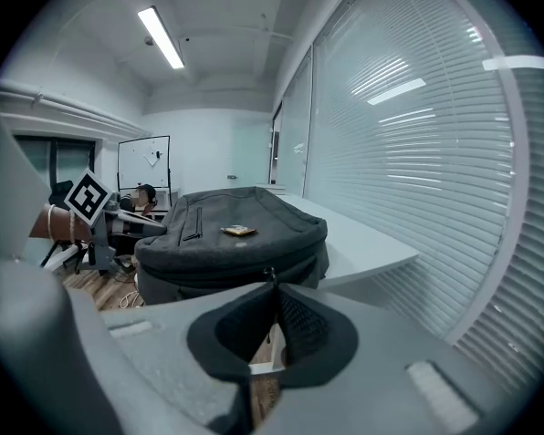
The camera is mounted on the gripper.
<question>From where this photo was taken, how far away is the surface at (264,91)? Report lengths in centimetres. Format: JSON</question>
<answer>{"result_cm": 255.2}</answer>
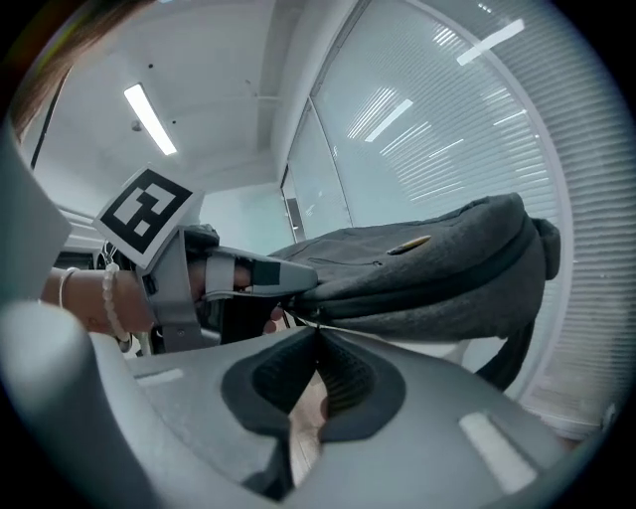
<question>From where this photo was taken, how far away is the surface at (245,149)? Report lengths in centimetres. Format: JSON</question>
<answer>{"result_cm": 287.7}</answer>
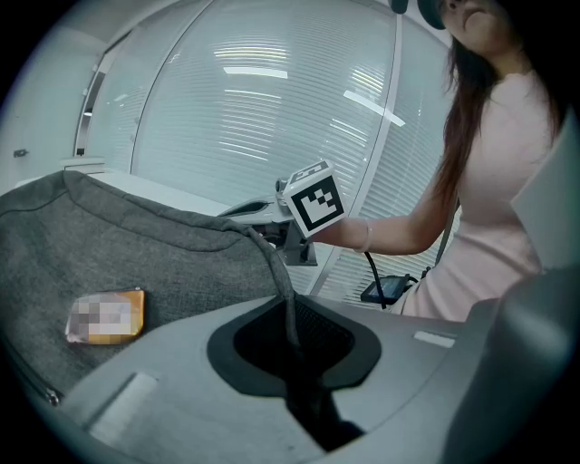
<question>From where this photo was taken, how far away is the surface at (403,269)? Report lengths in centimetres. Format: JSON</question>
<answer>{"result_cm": 54.3}</answer>
